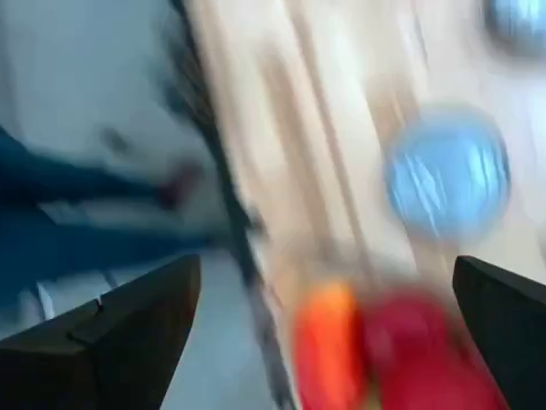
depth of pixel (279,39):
34.3 centimetres
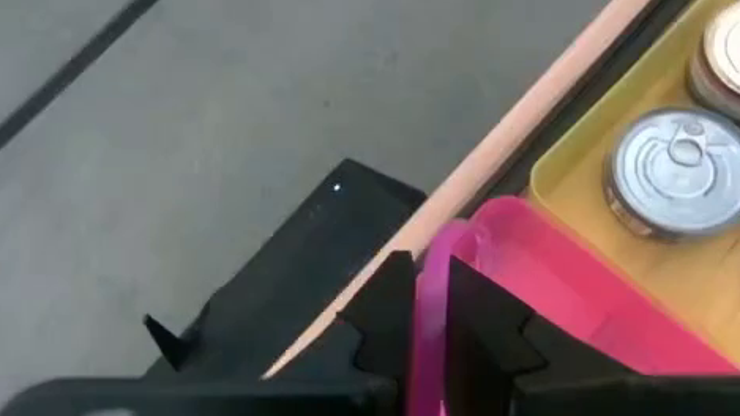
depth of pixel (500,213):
30.9 centimetres
